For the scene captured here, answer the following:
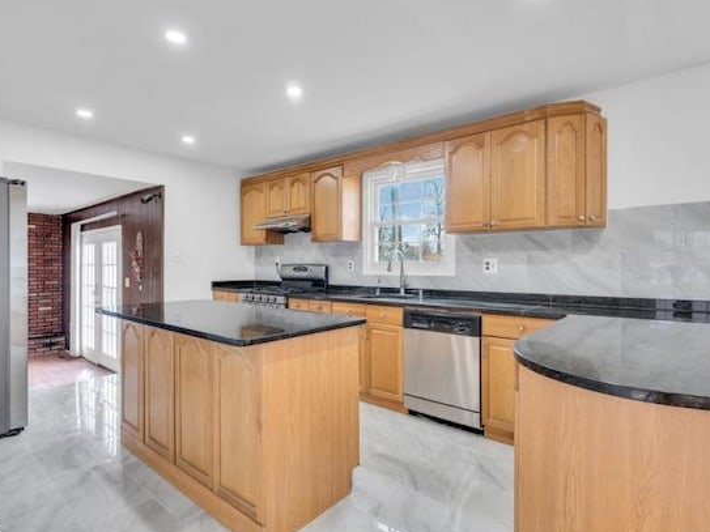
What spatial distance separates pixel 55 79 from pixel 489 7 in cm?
266

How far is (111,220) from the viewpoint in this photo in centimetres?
547

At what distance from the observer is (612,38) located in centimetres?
218

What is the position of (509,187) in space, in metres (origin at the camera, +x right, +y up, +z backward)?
(1.11, 0.57, -2.93)

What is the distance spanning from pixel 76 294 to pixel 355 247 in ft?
15.4

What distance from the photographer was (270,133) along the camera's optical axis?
373 centimetres

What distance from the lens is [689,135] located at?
8.35ft

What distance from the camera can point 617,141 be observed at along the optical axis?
278cm

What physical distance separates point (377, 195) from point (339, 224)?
20.2 inches

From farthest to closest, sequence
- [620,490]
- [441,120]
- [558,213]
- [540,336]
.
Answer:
[441,120]
[558,213]
[540,336]
[620,490]

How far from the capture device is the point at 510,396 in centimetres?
271

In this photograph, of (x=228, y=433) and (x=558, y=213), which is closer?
(x=228, y=433)

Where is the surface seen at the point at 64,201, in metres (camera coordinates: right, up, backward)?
(-3.94, 0.87, -5.34)

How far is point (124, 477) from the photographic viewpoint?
227 cm

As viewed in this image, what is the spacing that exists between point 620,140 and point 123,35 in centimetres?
314

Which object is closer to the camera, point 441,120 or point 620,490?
point 620,490

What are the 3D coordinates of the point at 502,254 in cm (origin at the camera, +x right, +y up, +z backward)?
(120, 10, -330)

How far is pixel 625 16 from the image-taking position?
198cm

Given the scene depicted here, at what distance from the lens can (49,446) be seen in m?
2.67

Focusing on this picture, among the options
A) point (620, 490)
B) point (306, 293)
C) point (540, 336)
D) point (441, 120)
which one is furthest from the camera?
point (306, 293)

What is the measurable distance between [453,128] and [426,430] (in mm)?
2325

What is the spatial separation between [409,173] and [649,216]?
74.8 inches

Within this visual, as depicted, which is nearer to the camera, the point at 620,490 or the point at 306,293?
the point at 620,490
